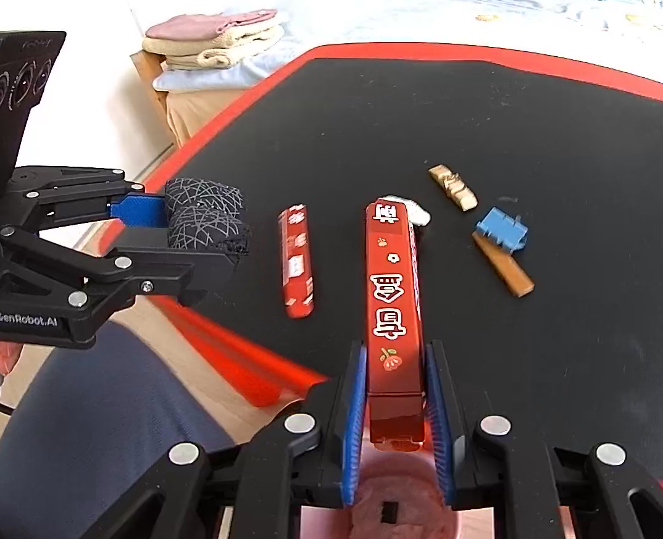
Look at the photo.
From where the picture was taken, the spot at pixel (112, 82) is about 48 in away.
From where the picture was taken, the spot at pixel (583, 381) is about 7 in away.
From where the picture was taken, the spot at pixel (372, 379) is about 4 in away.
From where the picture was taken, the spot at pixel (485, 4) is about 32 in away.
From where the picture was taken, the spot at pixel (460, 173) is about 12 in away.
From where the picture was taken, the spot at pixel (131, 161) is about 57 in away.
